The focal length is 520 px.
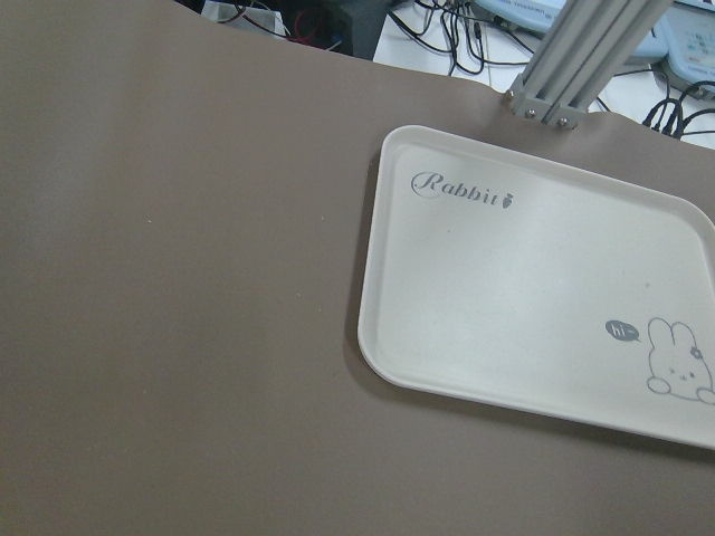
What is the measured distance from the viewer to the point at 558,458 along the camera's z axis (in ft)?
1.09

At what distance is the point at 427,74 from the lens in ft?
1.58

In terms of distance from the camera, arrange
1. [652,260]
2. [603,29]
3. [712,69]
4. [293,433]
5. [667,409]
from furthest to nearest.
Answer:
1. [712,69]
2. [652,260]
3. [603,29]
4. [667,409]
5. [293,433]

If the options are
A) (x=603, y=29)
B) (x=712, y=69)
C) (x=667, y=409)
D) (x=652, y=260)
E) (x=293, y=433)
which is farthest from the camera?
(x=712, y=69)

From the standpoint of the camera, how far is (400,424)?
0.32 m

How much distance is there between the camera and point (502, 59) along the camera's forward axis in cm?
69.7

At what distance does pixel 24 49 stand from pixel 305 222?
0.834 feet

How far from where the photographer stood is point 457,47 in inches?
27.11

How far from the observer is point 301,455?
0.980ft

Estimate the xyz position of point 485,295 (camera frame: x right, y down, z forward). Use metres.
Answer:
(0.094, 0.018, 0.379)

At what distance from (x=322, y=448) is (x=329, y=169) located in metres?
0.21

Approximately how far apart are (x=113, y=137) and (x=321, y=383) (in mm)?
231

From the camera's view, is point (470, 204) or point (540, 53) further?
point (540, 53)

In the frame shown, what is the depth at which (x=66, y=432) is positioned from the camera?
27.7 cm

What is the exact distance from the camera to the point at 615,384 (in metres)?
0.37

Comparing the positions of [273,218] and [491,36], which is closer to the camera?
[273,218]

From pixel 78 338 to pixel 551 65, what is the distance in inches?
16.17

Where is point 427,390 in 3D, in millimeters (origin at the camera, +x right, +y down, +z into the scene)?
(44, 76, 326)

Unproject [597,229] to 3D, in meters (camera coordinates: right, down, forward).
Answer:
(0.202, -0.034, 0.436)

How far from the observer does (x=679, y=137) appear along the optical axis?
0.60 m

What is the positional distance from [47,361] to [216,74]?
0.26m

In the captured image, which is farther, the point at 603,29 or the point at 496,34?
the point at 496,34

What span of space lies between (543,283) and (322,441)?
0.682 ft
